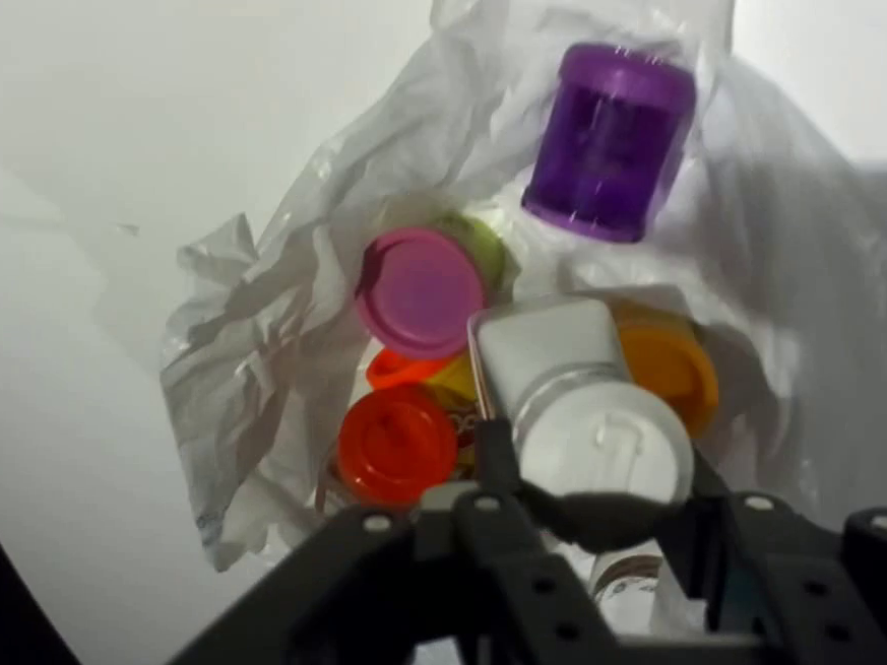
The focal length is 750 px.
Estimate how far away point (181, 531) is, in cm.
45.3
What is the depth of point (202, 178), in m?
0.346
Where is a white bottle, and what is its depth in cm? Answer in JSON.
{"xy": [548, 341], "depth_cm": 17.5}
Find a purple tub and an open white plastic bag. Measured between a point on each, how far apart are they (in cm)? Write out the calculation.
Purple tub: at (610, 153), depth ≈ 24.6 cm
Open white plastic bag: at (819, 243), depth ≈ 27.0 cm
Gap in the image plane ≈ 8.5 cm
Depth gap = 27.0 - 24.6 = 2.4 cm
Straight-line distance = √(gap in the image plane² + depth gap²) = √(8.5² + 2.4²) = 8.8 cm
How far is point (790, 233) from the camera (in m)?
0.273
